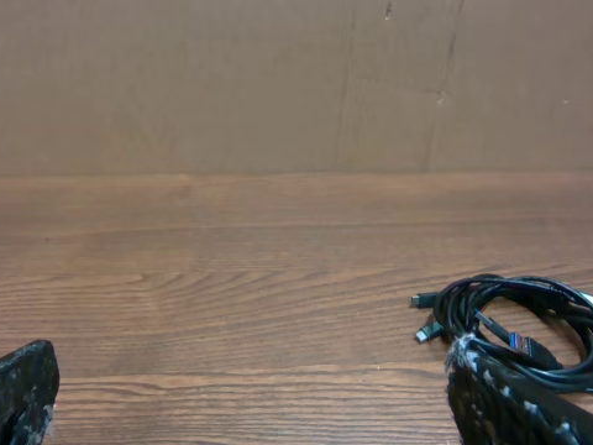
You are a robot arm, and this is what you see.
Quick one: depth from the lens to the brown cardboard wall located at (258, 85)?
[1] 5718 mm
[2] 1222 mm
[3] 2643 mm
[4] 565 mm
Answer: [4]
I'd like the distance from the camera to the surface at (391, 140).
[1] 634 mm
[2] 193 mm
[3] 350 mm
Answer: [1]
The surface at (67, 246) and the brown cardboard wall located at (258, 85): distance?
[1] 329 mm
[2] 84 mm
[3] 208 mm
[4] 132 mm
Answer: [1]
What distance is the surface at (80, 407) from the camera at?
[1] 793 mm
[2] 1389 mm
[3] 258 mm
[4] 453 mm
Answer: [3]
